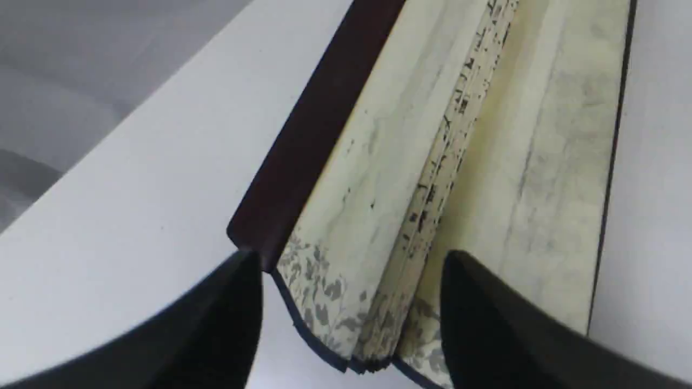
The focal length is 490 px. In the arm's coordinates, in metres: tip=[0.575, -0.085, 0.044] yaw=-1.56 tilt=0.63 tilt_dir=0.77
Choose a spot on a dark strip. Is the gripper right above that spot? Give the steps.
Dark strip: at (265, 218)
Spot straight below the gripper: (405, 271)
Gap right in the picture ≈ -0.065 m
Gap up in the picture ≈ 0.016 m
Picture right, in the arm's axes = (cos(yaw), sin(yaw)) = (cos(-1.56), sin(-1.56)) = (0.011, -1.000)
Picture up, in the arm's axes = (-sin(yaw), cos(yaw)) = (1.000, 0.011)
Move = gap right × picture right + gap up × picture up = -0.065 × (0.011, -1.000) + 0.016 × (1.000, 0.011) = (0.015, 0.065) m
New position = tip + move = (0.575, -0.085) + (0.015, 0.065) = (0.590, -0.020) m
Distance to move = √(0.015² + 0.065²) = 0.067 m
Lined up (within 0.02 m)? 0.067 ≥ 0.02, so no
